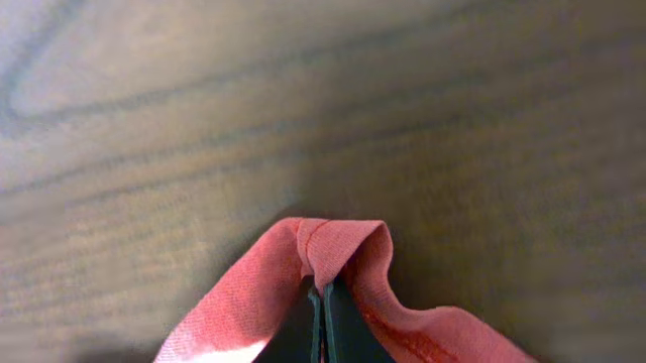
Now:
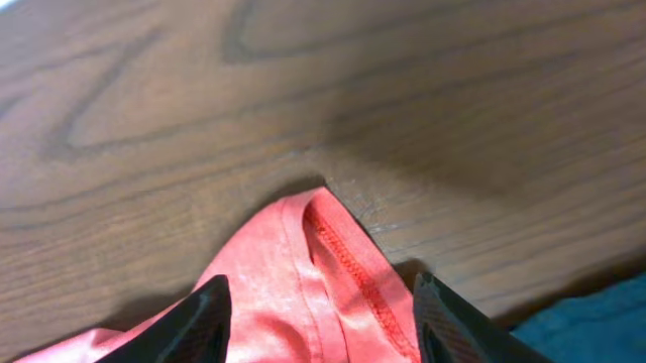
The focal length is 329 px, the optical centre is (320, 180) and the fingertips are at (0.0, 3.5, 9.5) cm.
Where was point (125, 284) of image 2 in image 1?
[90, 330]
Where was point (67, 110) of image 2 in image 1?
[11, 60]
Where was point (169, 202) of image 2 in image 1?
[157, 207]
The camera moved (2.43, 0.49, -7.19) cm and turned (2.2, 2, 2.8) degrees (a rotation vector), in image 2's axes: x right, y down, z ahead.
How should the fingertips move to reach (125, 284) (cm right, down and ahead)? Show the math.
Same point in image 1: (90, 330)
Lens distortion: small
Without the rotation = (90, 330) rotated by (-2.2, -2, -2.8) degrees = (76, 362)
Shift in y = 362 − 284 = 78 px
Pixels from centre = 362 − 180 = 182 px
Depth = (focal length × move down − pixels from centre × move ahead) ÷ shift = (329 × 0.49 − 182 × (-7.19)) ÷ 78 = (161.21 − (-1308.58)) ÷ 78 = 1469.79 ÷ 78 = 18.8 cm
Right of the camera ≈ -11.2 cm
Down from the camera ≈ 6.1 cm
Offset = (right, down, depth) − fingertips = (-11.2, 6.1, 18.8) − (0.0, 3.5, 9.5) = (-11.2, 2.6, 9.3) cm
Is that point where the fingertips would close? no
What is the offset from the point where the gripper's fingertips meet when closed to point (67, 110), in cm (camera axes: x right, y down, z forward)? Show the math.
Same point in image 1: (11, 60)
Lens distortion: small
Without the rotation = (11, 60) rotated by (-2.2, -2, -2.8) degrees = (-13, 86)
Shift in x = -13 − 67 = -80 px
Pixels from centre = -13 − 320 = -333 px
Depth = (focal length × move right − pixels from centre × move ahead) ÷ shift = (329 × 2.43 − (-333) × (-7.19)) ÷ (-80) = (799.47 − 2394.27) ÷ (-80) = -1594.8 ÷ (-80) = 19.9 cm
Right of the camera ≈ -15.5 cm
Down from the camera ≈ -4.3 cm
Offset = (right, down, depth) − fingertips = (-15.5, -4.3, 19.9) − (0.0, 3.5, 9.5) = (-15.5, -7.8, 10.4) cm
Is that point where the fingertips would close? no
